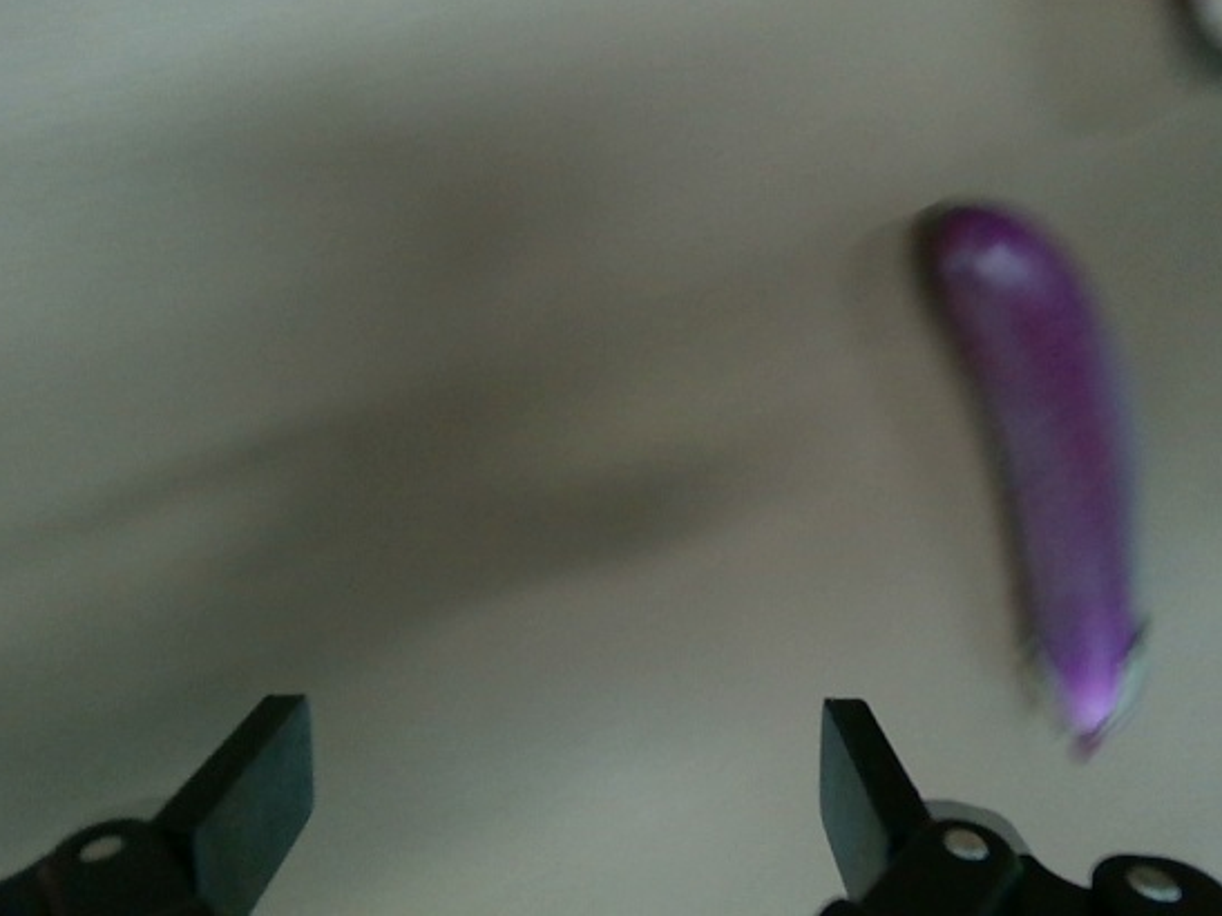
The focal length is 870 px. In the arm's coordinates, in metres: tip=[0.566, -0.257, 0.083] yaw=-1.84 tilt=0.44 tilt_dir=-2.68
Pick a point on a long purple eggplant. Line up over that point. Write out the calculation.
Long purple eggplant: at (1010, 296)
Going straight down, the gripper lands at: (491, 497)
Gap right in the picture ≈ 0.144 m
Gap up in the picture ≈ 0.050 m
Picture right, in the arm's axes = (cos(yaw), sin(yaw)) = (cos(-1.84), sin(-1.84)) = (-0.266, -0.964)
Picture up, in the arm's axes = (-sin(yaw), cos(yaw)) = (0.964, -0.266)
Move = gap right × picture right + gap up × picture up = 0.144 × (-0.266, -0.964) + 0.050 × (0.964, -0.266) = (0.010, -0.152) m
Goal = tip + move = (0.566, -0.257) + (0.010, -0.152) = (0.576, -0.409) m
Length of the move = √(0.010² + (-0.152)²) = 0.152 m
Lined up already (within 0.02 m)? 0.152 ≥ 0.02, so no
